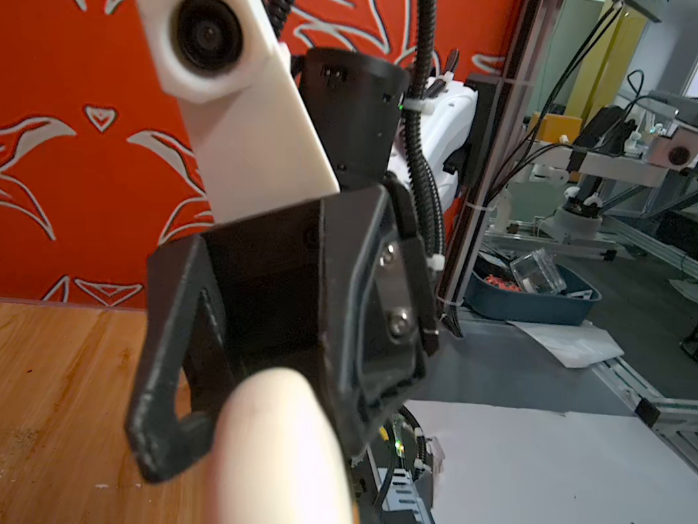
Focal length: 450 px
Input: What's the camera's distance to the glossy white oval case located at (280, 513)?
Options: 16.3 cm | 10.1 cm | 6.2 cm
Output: 6.2 cm
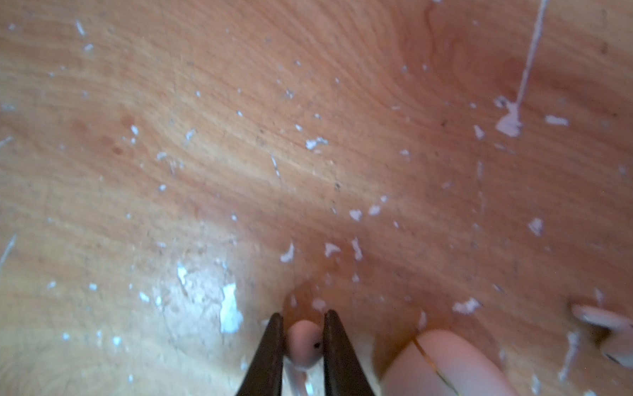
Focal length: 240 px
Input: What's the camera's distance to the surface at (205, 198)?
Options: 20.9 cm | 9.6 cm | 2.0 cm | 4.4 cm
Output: 9.6 cm
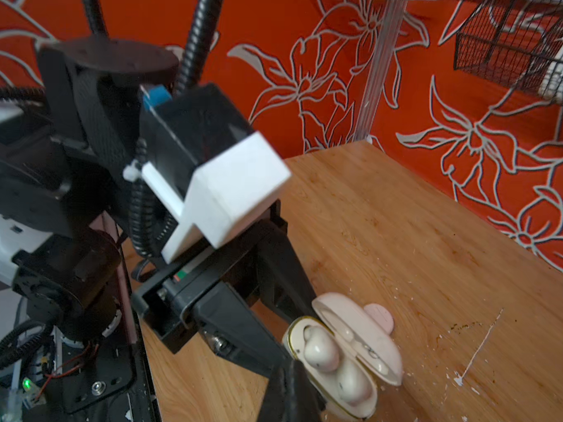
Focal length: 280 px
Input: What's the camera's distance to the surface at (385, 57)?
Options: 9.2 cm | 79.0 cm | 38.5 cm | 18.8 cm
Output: 79.0 cm
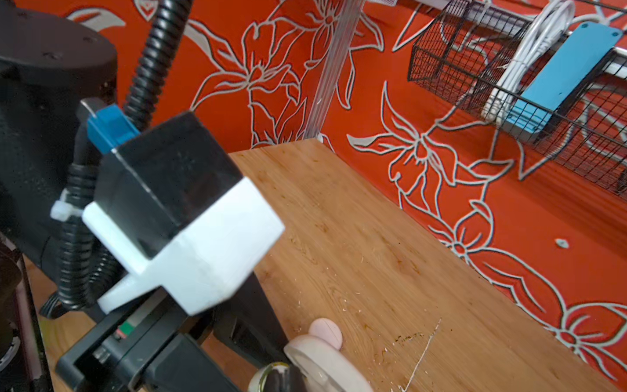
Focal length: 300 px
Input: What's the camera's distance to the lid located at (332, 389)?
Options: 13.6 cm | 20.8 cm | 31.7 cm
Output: 13.6 cm
